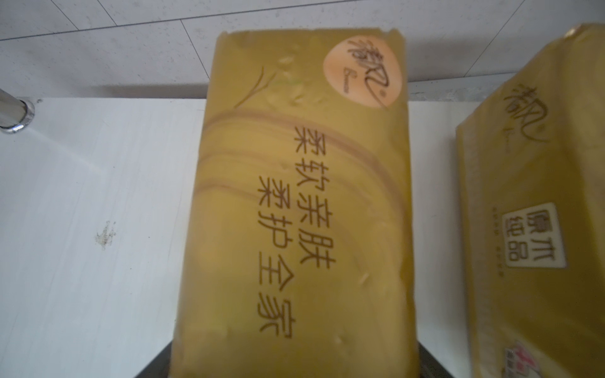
Point the gripper at the gold foil-wrapped soft tissue pack @ 532,135: going by the camera picture, up or down? Reply in plain English.
Direction: up.
How much more must the gripper move forward for its fingers to be level with the gold foil-wrapped soft tissue pack @ 532,135? Reply in plain English.
Estimated 1.2 inches.
To center the gripper on the gold foil-wrapped soft tissue pack @ 532,135, go left or right? Reply in plain English.
Right, that's it.
